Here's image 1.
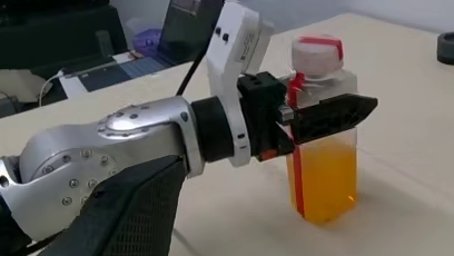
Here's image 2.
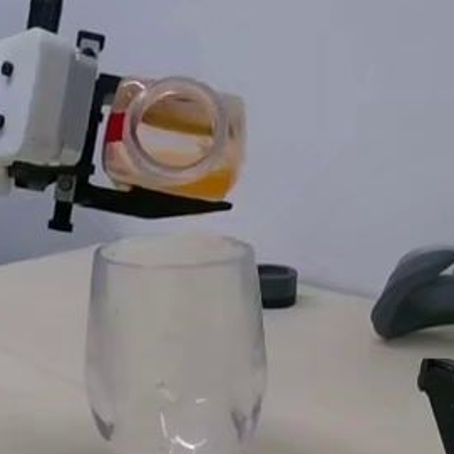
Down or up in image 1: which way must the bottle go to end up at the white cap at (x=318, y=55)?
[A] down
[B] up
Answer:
B
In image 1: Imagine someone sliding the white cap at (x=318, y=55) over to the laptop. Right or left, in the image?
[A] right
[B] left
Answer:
B
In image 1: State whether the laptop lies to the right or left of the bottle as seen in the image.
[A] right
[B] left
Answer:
B
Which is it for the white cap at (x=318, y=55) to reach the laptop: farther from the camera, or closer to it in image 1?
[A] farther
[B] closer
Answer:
A
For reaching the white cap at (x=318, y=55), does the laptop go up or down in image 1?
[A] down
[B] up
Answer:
A
